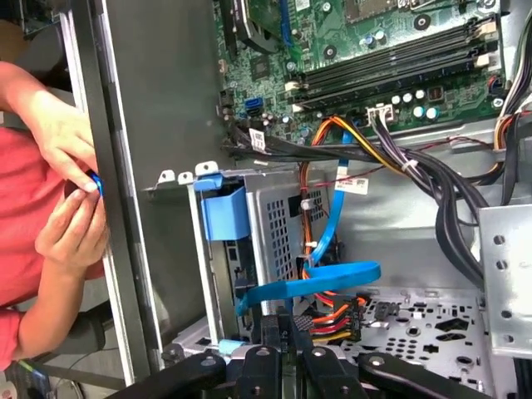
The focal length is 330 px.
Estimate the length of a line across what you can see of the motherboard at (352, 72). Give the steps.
Physical span ~ 25.0 cm
Endpoints: (219, 72), (503, 72)
Apparent span = 503 - 219 = 284 px
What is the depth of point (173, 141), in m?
0.277
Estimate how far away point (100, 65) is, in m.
0.214
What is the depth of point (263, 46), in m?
0.277
